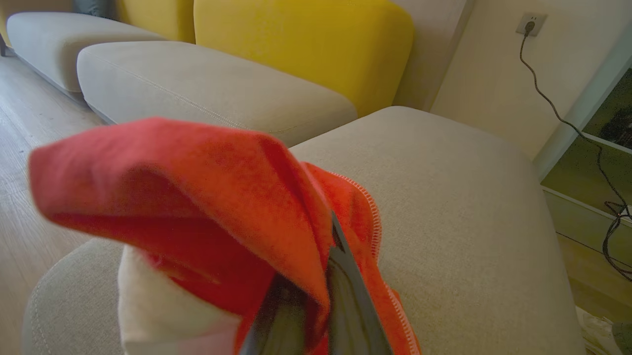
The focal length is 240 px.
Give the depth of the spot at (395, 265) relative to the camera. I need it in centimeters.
About 21.9 centimetres
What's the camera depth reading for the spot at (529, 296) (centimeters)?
About 21.9 centimetres
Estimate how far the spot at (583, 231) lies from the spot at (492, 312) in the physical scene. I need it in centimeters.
About 125.1 centimetres
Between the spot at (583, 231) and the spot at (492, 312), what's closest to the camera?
The spot at (492, 312)
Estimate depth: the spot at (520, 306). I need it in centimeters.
About 20.9 centimetres
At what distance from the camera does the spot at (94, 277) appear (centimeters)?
About 18.1 centimetres
